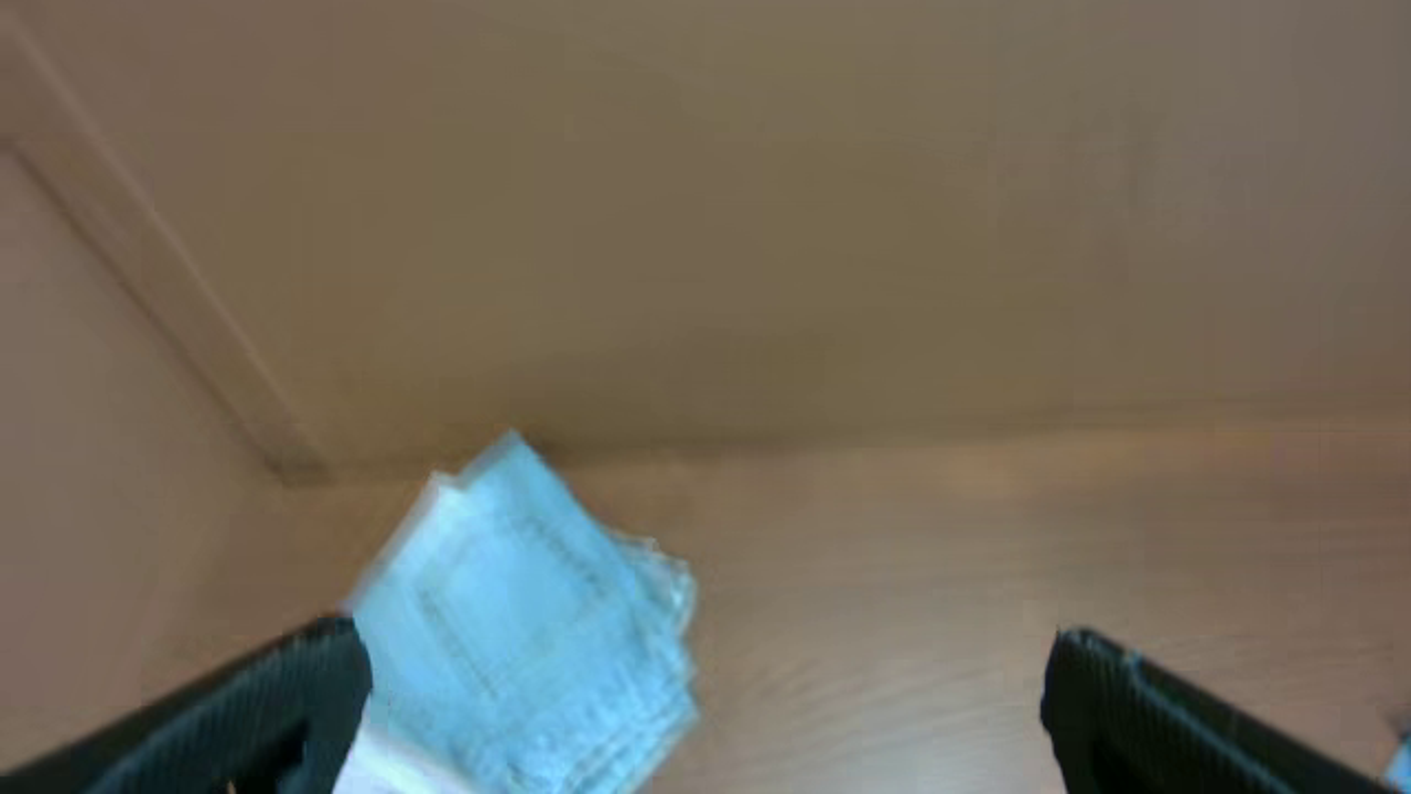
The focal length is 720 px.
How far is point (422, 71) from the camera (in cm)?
50.1
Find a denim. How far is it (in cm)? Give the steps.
Position in the image: (521, 609)
Edge pixels: (394, 541), (666, 751)
Apparent size = sqrt((666 - 394)^2 + (751 - 541)^2) = 344 px
Actual size ≈ 29.7 cm
Distance = focal length * actual size / apparent size = 720 * 29.7 / 344 = 62.2 cm
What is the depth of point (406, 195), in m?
0.572
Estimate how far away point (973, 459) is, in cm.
77.2
